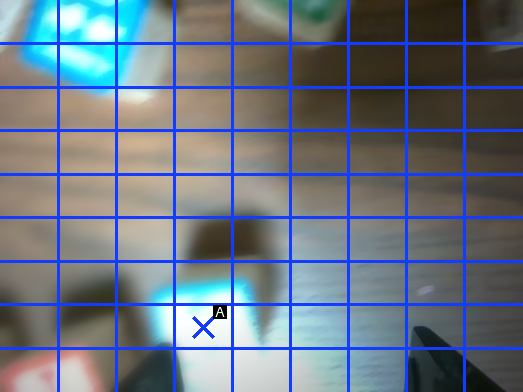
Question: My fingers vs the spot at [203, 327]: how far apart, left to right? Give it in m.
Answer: left 0.023

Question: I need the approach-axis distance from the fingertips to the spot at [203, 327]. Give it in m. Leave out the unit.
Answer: 0.040

